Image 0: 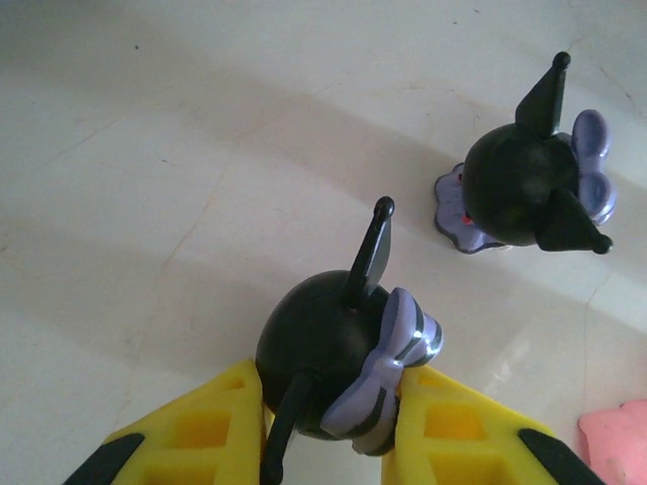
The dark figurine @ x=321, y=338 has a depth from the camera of 3.2 inches.
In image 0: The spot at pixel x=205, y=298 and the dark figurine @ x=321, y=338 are 2.2 inches apart.
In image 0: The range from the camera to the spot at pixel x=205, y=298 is 4.9 inches.
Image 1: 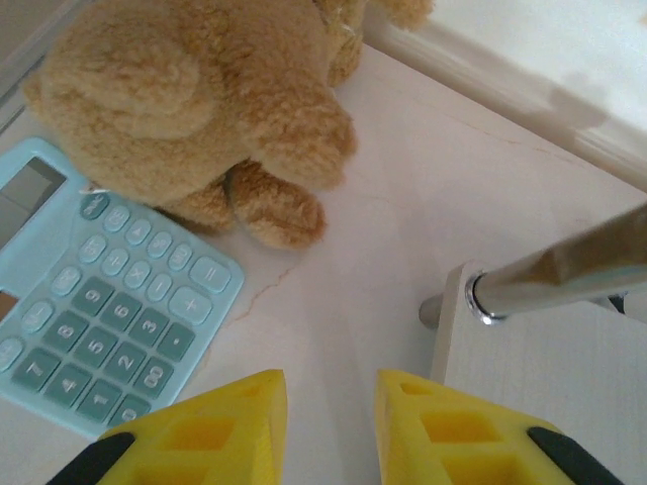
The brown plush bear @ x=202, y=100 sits 6.5 inches from the camera.
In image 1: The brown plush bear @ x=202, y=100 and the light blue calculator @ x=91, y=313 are 5.2 inches apart.
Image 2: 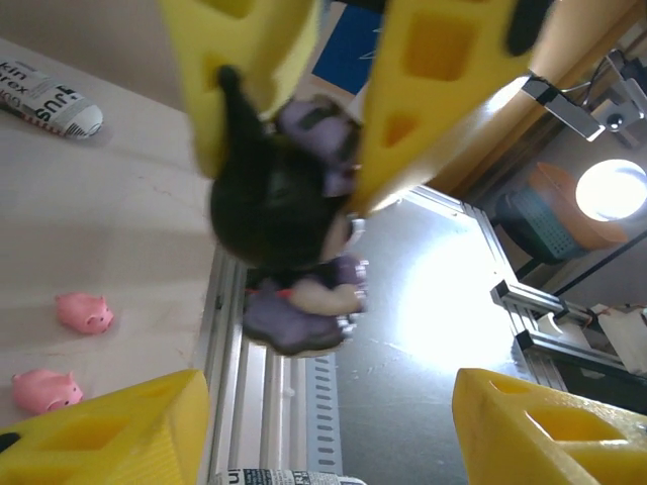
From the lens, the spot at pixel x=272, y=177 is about 2.8 inches away.
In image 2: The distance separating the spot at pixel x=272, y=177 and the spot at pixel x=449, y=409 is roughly 21.1 inches.
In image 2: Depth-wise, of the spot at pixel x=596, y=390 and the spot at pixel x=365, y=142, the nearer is the spot at pixel x=365, y=142.
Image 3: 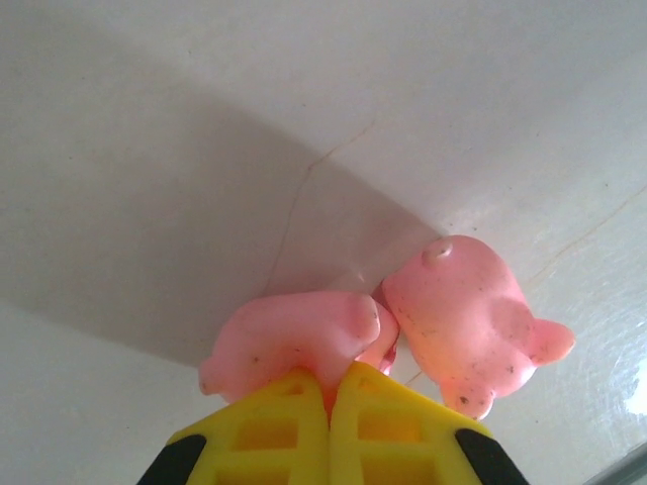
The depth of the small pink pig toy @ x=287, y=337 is 3.5 inches.
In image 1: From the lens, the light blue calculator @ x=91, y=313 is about 8.4 inches away.
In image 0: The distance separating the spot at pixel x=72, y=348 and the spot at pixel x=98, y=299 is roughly 0.6 inches.
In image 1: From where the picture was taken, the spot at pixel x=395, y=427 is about 2.8 inches away.
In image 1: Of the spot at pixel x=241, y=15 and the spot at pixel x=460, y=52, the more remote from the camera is the spot at pixel x=460, y=52.
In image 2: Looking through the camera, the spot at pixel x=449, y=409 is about 20.5 inches away.
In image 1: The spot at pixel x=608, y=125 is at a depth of 13.7 inches.
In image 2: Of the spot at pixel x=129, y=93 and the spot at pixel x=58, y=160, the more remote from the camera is the spot at pixel x=129, y=93.
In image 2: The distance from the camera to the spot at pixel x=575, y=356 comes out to 27.9 inches.
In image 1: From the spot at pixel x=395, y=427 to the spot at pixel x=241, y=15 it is 7.1 inches.
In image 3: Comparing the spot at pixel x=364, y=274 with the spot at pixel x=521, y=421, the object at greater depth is the spot at pixel x=521, y=421.
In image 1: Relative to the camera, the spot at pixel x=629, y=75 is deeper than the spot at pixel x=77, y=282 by 3.5 inches.
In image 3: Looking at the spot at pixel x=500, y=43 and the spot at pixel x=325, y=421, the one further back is the spot at pixel x=500, y=43.
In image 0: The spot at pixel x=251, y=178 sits 5.3 inches from the camera.
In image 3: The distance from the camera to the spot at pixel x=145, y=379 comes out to 4.0 inches.
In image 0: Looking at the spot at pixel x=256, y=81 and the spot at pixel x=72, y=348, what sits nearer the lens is the spot at pixel x=72, y=348.
